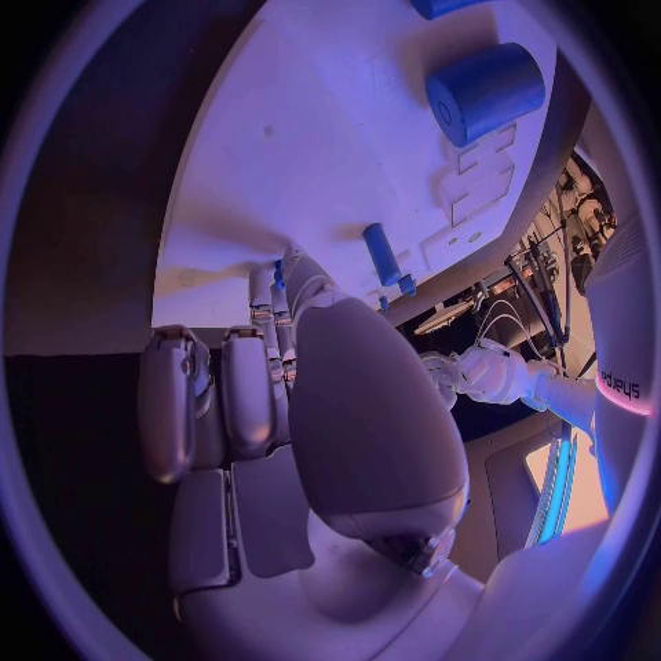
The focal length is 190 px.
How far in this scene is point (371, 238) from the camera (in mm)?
129

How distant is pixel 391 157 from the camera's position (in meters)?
0.092

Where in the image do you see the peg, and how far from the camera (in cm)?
(382,254), 12.4 cm

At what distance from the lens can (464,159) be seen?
8.5 centimetres

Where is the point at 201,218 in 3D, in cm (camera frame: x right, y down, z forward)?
(-6.6, -4.8, 8.0)

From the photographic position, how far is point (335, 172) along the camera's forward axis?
0.292 feet

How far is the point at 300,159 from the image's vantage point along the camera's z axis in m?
0.075

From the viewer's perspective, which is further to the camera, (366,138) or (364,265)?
(364,265)

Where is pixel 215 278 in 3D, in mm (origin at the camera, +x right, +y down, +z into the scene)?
(-90, -34, 135)

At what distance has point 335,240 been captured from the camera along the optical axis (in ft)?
0.464

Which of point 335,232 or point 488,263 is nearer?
point 335,232

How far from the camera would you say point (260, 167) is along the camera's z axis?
71 millimetres

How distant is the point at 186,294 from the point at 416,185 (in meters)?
0.203

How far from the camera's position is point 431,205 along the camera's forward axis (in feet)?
0.461

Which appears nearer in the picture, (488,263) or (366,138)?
(366,138)

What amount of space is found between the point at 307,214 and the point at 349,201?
0.095 feet

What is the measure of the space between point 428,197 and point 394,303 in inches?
12.15
